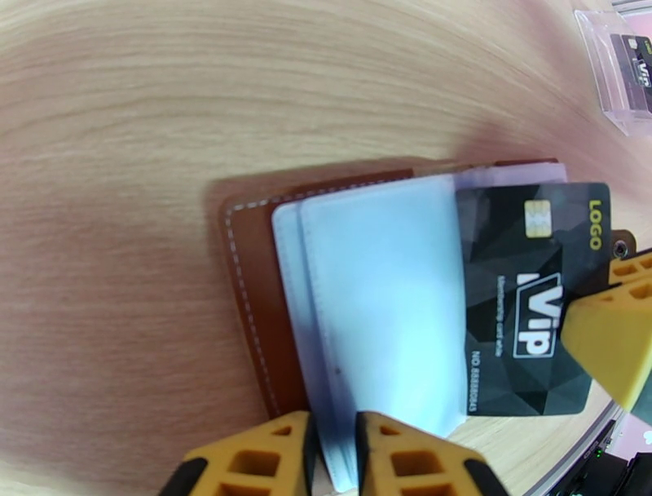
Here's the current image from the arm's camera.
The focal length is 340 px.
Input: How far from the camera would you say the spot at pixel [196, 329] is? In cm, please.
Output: 8.0 cm
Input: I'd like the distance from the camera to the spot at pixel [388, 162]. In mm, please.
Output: 100 mm
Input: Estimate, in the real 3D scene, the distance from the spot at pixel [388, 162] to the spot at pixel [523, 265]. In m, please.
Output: 0.054 m
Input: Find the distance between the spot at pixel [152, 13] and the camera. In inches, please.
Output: 2.6 in
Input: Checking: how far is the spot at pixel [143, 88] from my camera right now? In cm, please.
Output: 6.9 cm
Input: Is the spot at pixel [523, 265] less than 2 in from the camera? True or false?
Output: false
